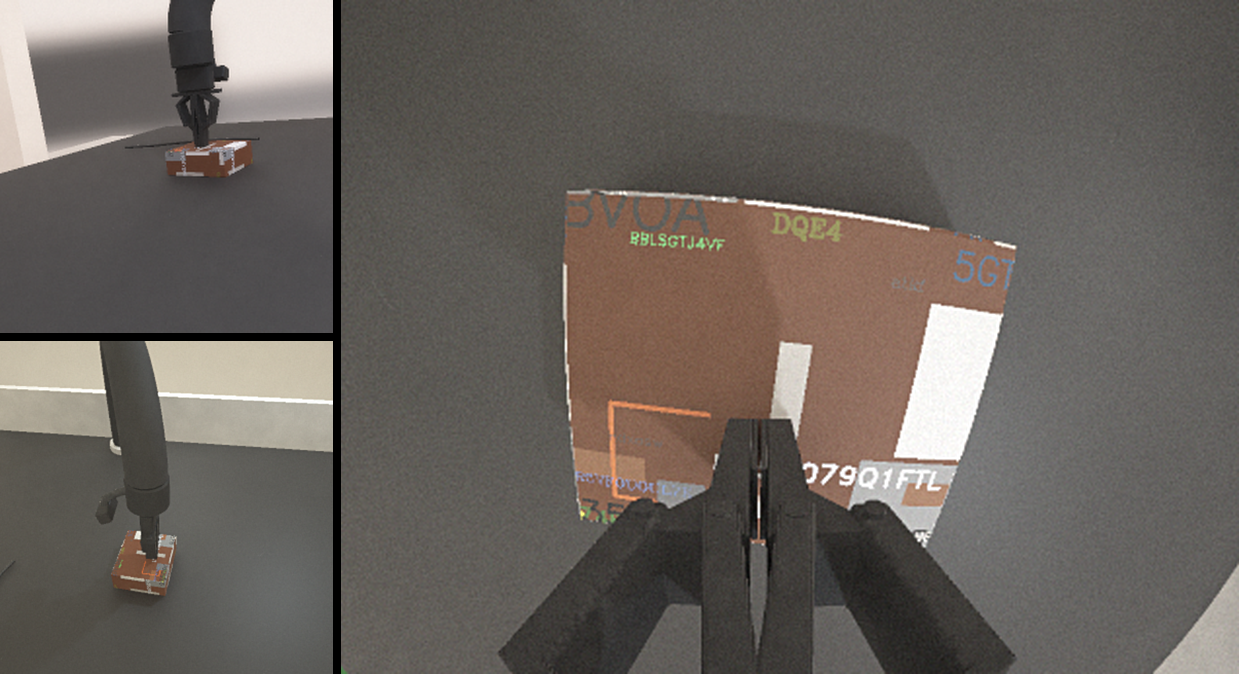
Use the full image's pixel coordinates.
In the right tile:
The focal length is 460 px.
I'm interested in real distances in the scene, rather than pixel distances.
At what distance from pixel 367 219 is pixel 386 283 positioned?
32 mm

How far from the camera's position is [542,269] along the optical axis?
148 mm

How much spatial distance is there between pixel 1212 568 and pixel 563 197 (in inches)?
21.08

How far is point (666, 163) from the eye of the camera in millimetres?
141

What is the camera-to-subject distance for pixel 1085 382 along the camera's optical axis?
0.175 m

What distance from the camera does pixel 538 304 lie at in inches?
6.00

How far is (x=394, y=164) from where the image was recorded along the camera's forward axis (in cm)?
12.9

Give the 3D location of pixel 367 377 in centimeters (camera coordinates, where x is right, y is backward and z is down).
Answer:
(-20.9, -15.6, 1.7)

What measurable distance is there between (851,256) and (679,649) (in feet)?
0.790

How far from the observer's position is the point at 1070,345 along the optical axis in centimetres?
16.9

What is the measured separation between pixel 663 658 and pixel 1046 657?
0.281 m

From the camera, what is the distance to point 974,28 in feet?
0.426

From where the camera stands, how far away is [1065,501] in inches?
7.69

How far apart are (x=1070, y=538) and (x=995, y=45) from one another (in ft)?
0.796

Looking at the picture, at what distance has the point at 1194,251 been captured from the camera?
15.9cm

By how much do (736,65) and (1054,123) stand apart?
0.391ft

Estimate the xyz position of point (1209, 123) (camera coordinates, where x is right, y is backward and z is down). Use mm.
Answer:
(208, -139, -106)

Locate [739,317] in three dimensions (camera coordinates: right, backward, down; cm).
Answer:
(-1.3, -11.4, -0.5)
